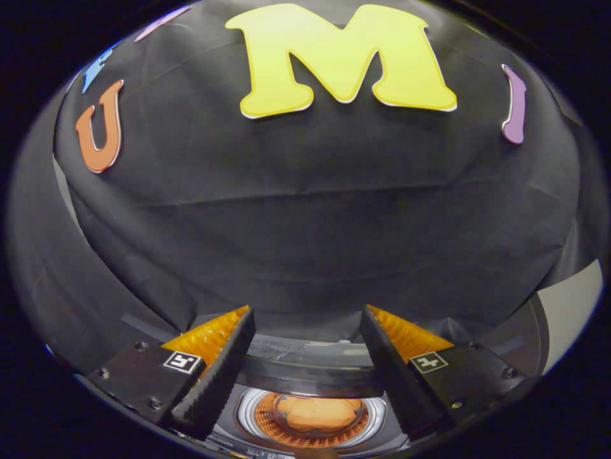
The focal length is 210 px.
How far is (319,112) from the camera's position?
0.270 meters

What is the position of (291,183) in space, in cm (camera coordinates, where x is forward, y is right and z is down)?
(36.0, -2.5, -9.5)

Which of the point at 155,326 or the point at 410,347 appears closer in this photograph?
the point at 410,347

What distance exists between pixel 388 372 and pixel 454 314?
95.2 cm

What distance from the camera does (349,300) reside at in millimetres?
622

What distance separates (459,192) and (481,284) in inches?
21.61

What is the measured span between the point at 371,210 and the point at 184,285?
73.5cm

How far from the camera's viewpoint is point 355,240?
0.441m

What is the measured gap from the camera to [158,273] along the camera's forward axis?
0.656 meters

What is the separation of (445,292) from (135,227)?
1088mm

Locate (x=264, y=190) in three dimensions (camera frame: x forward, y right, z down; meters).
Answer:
(0.375, -0.077, -0.083)

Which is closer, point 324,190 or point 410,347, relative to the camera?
point 410,347

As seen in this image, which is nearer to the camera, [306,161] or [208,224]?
[306,161]

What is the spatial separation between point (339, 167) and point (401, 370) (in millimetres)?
332

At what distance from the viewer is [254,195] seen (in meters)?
0.384

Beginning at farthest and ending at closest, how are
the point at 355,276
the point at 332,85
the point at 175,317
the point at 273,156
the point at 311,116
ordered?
the point at 175,317
the point at 355,276
the point at 273,156
the point at 311,116
the point at 332,85

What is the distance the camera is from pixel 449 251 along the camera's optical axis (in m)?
0.453

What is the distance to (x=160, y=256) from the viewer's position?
56.2 cm

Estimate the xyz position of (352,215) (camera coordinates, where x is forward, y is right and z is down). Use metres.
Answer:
(0.397, 0.092, -0.032)

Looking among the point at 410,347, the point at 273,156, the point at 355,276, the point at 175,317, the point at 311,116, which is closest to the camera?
the point at 410,347

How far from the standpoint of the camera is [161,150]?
0.323 meters

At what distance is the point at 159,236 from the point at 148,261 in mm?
215

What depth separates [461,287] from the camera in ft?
1.855
